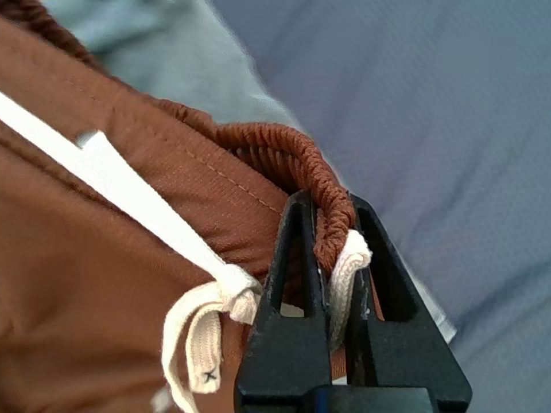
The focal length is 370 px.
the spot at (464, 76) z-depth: 267 millimetres
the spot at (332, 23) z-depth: 283 millimetres
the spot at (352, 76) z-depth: 279 millimetres
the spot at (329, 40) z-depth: 283 millimetres
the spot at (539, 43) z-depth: 261 millimetres
